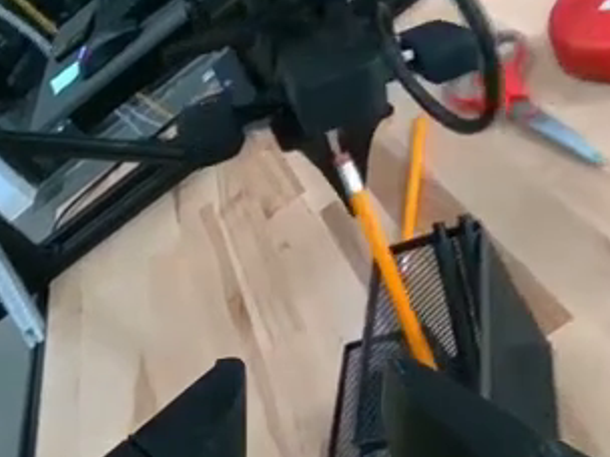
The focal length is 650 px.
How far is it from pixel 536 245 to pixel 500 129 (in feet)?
0.413

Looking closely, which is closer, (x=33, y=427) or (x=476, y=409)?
(x=476, y=409)

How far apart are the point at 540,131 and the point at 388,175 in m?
0.120

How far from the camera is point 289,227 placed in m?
0.562

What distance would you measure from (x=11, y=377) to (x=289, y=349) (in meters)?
2.438

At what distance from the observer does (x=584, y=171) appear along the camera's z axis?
16.72 inches

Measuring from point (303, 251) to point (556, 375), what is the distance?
0.236 m

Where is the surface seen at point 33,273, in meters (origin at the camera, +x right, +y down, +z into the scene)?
(-0.324, 0.054, 0.753)

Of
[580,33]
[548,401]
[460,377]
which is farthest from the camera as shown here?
[580,33]

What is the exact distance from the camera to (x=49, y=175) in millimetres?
3445

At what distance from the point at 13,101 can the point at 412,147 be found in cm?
352.4

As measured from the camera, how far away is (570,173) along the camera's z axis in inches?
16.92

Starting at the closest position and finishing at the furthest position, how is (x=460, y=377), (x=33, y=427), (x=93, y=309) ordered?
(x=460, y=377), (x=33, y=427), (x=93, y=309)

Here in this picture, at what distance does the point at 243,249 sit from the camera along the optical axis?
1.895 ft

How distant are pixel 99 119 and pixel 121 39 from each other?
13.1 cm

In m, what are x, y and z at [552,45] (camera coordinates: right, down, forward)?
(0.183, -0.135, 0.506)

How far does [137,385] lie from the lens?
52.5 centimetres

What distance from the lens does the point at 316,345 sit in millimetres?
446

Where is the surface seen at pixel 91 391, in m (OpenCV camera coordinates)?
(-0.189, 0.145, 0.557)

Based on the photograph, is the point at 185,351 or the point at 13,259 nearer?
the point at 185,351

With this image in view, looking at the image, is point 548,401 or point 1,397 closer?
point 548,401

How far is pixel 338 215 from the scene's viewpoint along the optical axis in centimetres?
53.7

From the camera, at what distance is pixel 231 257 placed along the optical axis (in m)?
0.580
